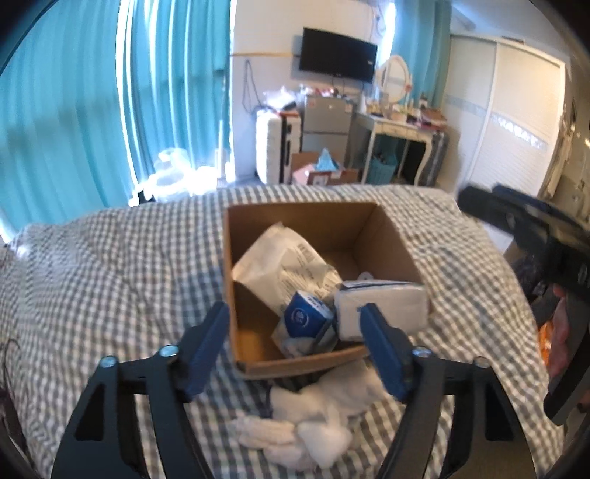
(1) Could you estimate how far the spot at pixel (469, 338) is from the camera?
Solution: About 24.6 centimetres.
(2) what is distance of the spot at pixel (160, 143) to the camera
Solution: About 161.2 centimetres.
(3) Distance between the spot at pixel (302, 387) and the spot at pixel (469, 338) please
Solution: About 25.8 centimetres.
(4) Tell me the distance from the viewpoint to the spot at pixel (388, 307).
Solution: About 17.5 centimetres.
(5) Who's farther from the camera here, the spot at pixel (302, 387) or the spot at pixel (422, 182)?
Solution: The spot at pixel (422, 182).
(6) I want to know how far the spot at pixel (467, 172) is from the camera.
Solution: About 173.6 centimetres.
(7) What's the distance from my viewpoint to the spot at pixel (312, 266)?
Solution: About 27.5 centimetres.
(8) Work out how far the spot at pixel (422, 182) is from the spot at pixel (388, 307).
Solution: About 241.8 centimetres.
